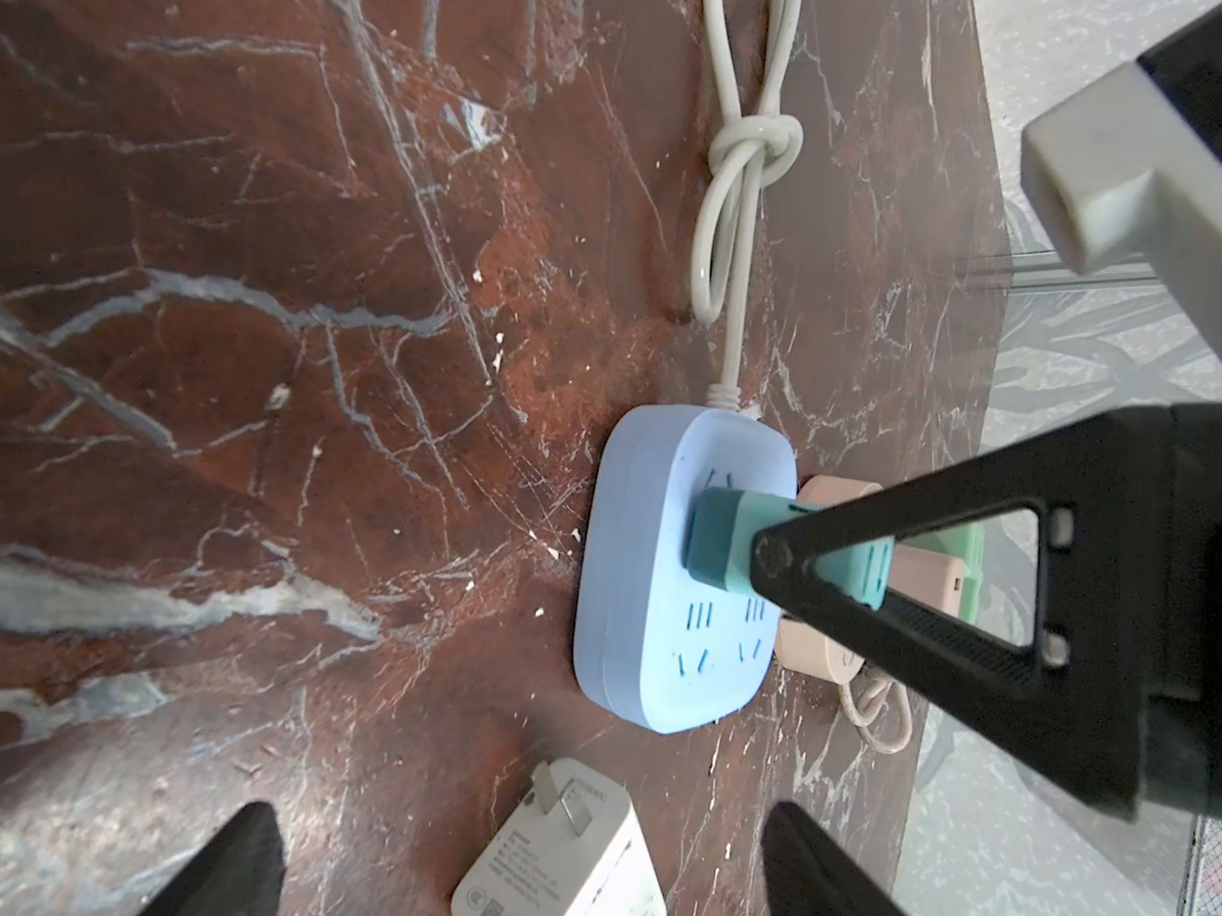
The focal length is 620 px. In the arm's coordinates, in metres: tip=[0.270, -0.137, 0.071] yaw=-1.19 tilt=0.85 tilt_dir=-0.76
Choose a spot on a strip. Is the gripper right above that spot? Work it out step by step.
Strip: at (652, 664)
Going straight down, the gripper lands at: (314, 702)
Offset right in the picture ≈ 0.093 m
Offset up in the picture ≈ -0.012 m (measured parallel to the ground, though from here the point appears above the landing spot)
Picture right, in the arm's axes = (cos(yaw), sin(yaw)) = (cos(-1.19), sin(-1.19)) = (0.372, -0.928)
Picture up, in the arm's axes = (-sin(yaw), cos(yaw)) = (0.928, 0.372)
Move = offset right * picture right + offset up * picture up = 0.093 * (0.372, -0.928) + (-0.012) * (0.928, 0.372) = (0.023, -0.091) m
Target = tip + move = (0.270, -0.137) + (0.023, -0.091) = (0.293, -0.228) m
Distance to move = sqrt(0.023^2 + (-0.091)^2) = 0.094 m
Lined up (within 0.02 m)? 0.094 >= 0.02, so no
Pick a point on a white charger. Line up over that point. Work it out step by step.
White charger: at (566, 900)
Going straight down, the gripper lands at: (314, 702)
Offset right in the picture ≈ 0.053 m
Offset up in the picture ≈ -0.061 m
Picture right, in the arm's axes = (cos(yaw), sin(yaw)) = (cos(-1.19), sin(-1.19)) = (0.372, -0.928)
Picture up, in the arm's axes = (-sin(yaw), cos(yaw)) = (0.928, 0.372)
Move = offset right * picture right + offset up * picture up = 0.053 * (0.372, -0.928) + (-0.061) * (0.928, 0.372) = (-0.037, -0.072) m
Target = tip + move = (0.270, -0.137) + (-0.037, -0.072) = (0.233, -0.209) m
Distance to move = sqrt((-0.037)^2 + (-0.072)^2) = 0.081 m
Lined up to begin with (within 0.02 m)? 0.081 >= 0.02, so no
